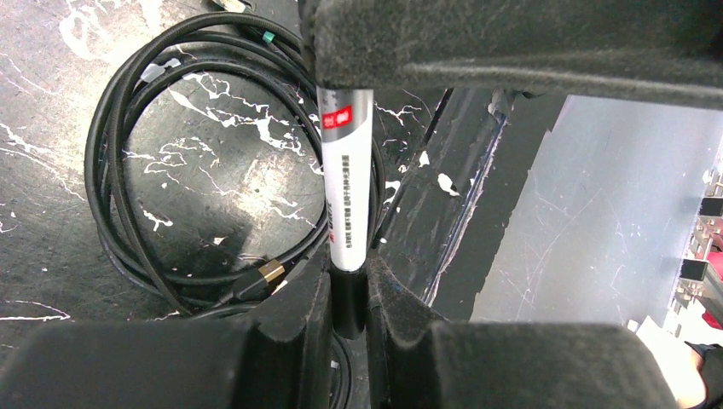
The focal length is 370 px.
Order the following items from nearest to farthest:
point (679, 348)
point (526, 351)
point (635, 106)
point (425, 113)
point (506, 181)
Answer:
point (526, 351) < point (425, 113) < point (506, 181) < point (635, 106) < point (679, 348)

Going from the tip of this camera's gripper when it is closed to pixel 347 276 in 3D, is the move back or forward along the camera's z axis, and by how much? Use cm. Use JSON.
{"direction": "back", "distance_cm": 4.3}

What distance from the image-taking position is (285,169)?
0.776 ft

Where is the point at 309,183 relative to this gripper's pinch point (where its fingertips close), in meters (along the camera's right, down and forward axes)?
(-0.027, -0.034, 0.096)

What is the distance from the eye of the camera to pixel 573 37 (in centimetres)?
6.0

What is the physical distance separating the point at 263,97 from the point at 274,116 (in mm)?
13

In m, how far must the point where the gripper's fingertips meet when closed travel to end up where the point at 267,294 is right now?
0.10

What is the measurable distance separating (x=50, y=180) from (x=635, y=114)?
57.7 cm

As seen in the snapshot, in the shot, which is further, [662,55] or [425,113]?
[425,113]

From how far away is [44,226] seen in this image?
17.8 centimetres

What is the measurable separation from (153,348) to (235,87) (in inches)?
8.36

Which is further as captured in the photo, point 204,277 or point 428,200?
point 428,200

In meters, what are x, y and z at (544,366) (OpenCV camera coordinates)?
(0.016, 0.013, 0.030)

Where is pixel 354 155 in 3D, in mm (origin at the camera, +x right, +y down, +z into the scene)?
(0, -11, 76)

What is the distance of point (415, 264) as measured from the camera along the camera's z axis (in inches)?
11.59

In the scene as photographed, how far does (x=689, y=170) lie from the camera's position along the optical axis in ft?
1.77

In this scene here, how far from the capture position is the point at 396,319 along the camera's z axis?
0.07 meters

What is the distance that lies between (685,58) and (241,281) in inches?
8.11

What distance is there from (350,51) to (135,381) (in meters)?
0.05

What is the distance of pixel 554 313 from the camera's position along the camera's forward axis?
392 mm

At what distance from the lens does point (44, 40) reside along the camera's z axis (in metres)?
0.17

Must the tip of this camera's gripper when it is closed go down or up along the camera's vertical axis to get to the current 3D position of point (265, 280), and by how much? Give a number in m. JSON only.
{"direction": "down", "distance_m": 0.024}

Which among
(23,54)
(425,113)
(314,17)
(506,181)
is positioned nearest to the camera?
(314,17)

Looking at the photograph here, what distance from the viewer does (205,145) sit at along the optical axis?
212mm

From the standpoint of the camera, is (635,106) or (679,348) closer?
(635,106)

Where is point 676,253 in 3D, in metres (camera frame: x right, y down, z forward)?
(0.474, 0.067, 0.536)

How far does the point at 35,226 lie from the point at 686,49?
0.799 ft
